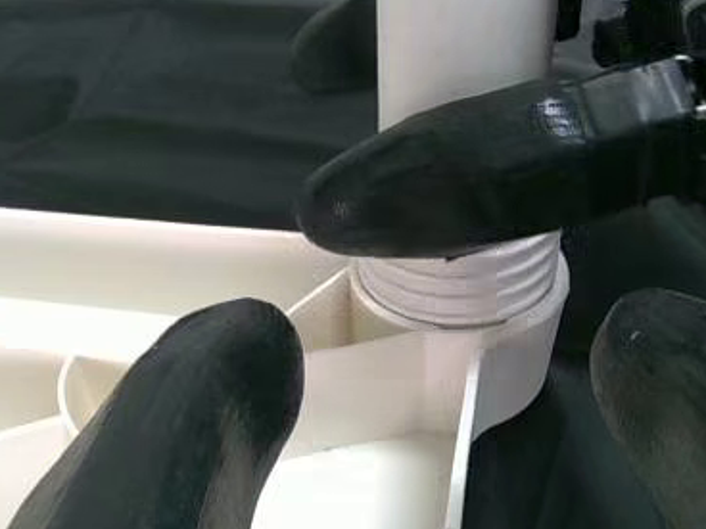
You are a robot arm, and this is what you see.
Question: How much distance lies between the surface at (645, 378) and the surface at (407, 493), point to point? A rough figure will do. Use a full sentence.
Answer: Taking depth into account, the surface at (645, 378) and the surface at (407, 493) are 96 mm apart.

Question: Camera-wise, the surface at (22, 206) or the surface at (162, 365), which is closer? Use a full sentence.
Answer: Of the surface at (22, 206) and the surface at (162, 365), the one in front from the camera's view is the surface at (162, 365).

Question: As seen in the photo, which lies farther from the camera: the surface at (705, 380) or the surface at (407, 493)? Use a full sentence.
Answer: Of the surface at (705, 380) and the surface at (407, 493), the one with the larger depth is the surface at (407, 493).

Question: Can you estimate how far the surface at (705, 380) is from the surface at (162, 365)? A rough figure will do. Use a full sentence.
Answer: A straight line from the surface at (162, 365) to the surface at (705, 380) would be 52 mm long.

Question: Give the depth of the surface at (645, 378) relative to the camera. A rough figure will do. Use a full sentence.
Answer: Along the camera's viewing axis, the surface at (645, 378) is 83 mm out.

